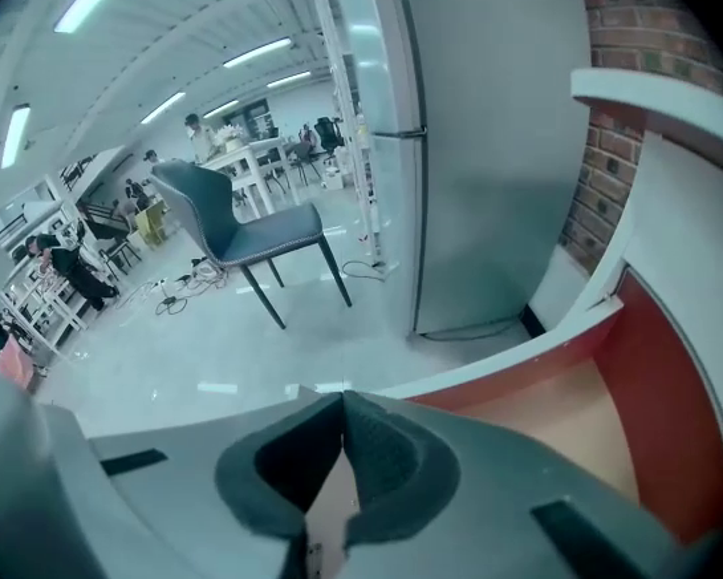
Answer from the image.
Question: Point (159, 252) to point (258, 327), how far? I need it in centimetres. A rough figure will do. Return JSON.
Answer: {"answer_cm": 303}

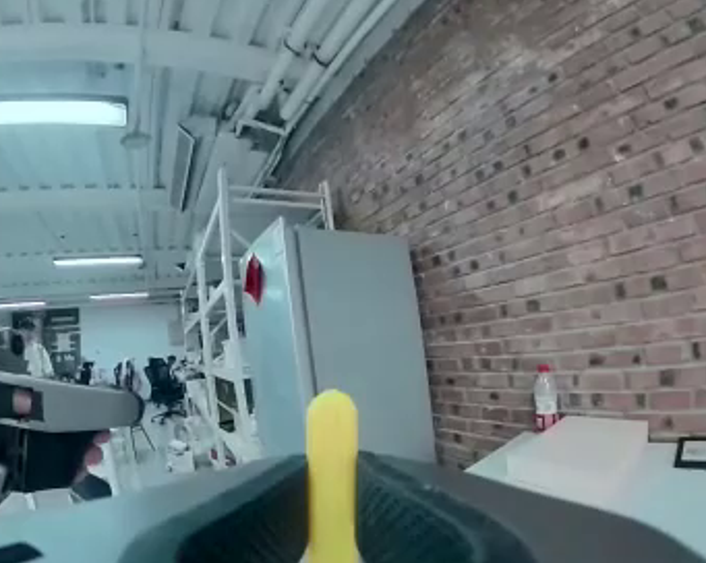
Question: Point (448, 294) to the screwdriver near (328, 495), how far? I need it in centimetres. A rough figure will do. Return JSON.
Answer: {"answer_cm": 116}

